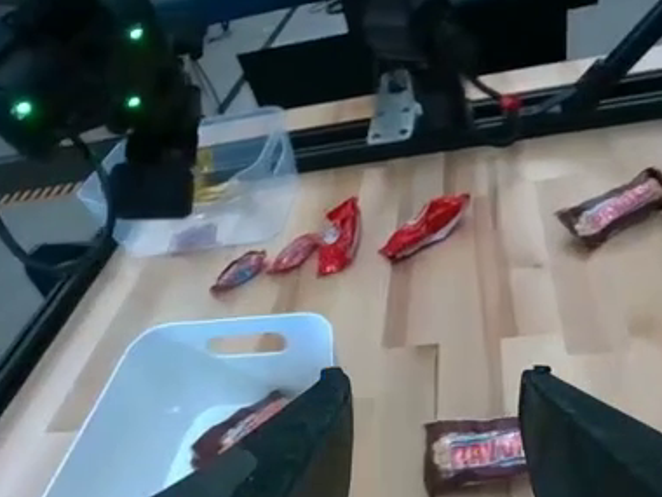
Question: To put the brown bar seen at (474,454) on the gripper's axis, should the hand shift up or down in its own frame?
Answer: down

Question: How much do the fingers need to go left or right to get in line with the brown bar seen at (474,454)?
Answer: 3.8 centimeters to the right

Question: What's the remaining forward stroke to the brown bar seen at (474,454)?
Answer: 16.8 centimeters

